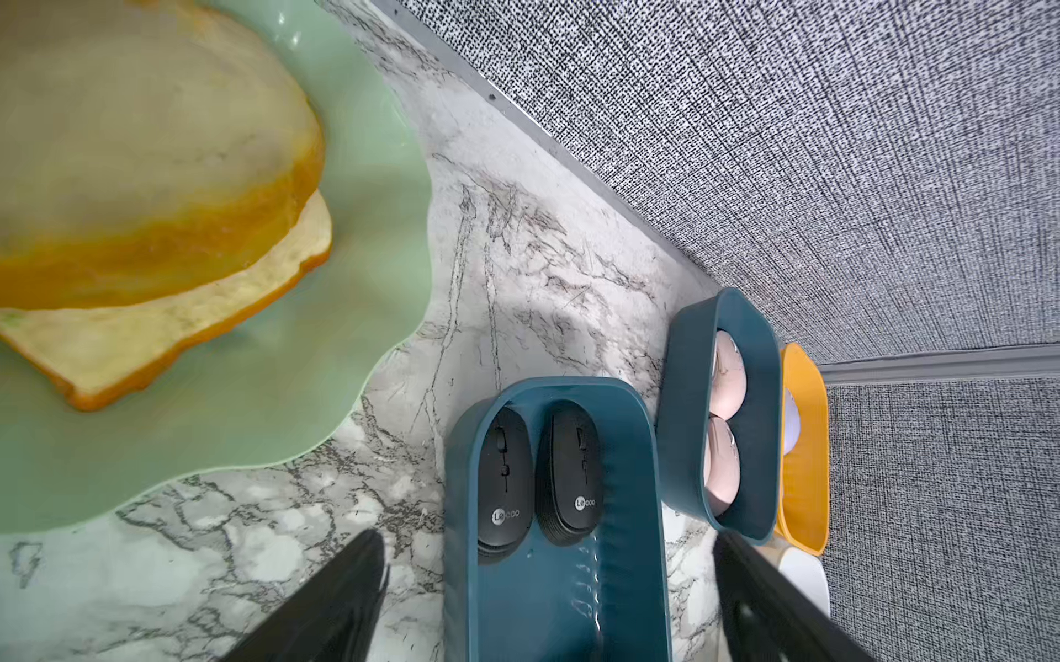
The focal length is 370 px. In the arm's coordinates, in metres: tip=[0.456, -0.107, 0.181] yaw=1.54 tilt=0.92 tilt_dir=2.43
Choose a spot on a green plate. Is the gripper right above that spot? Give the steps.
Green plate: pixel (255, 394)
Spot straight below the gripper: (364, 474)
Error right in the image ≈ -0.058 m
Error up in the image ≈ 0.040 m
Image right, in the arm's axes = (cos(yaw), sin(yaw)) = (cos(1.54), sin(1.54)) = (0.031, 1.000)
Image up, in the arm's axes = (-sin(yaw), cos(yaw)) = (-1.000, 0.031)
Move = error right · image right + error up · image up = -0.058 · (0.031, 1.000) + 0.040 · (-1.000, 0.031) = (-0.042, -0.057) m
Target = tip + move = (0.456, -0.107) + (-0.042, -0.057) = (0.414, -0.164) m
Distance to move = √((-0.042)² + (-0.057)²) = 0.071 m
Lined up (within 0.02 m)? 0.071 ≥ 0.02, so no
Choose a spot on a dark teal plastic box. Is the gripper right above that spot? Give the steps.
Dark teal plastic box: pixel (561, 603)
Spot straight below the gripper: (364, 474)
Error right in the image ≈ 0.147 m
Error up in the image ≈ -0.101 m
Image right, in the arm's axes = (cos(yaw), sin(yaw)) = (cos(1.54), sin(1.54)) = (0.031, 1.000)
Image up, in the arm's axes = (-sin(yaw), cos(yaw)) = (-1.000, 0.031)
Move = error right · image right + error up · image up = 0.147 · (0.031, 1.000) + (-0.101) · (-1.000, 0.031) = (0.106, 0.144) m
Target = tip + move = (0.456, -0.107) + (0.106, 0.144) = (0.562, 0.037) m
Distance to move = √(0.106² + 0.144²) = 0.179 m
Lined up (within 0.02 m)? 0.179 ≥ 0.02, so no
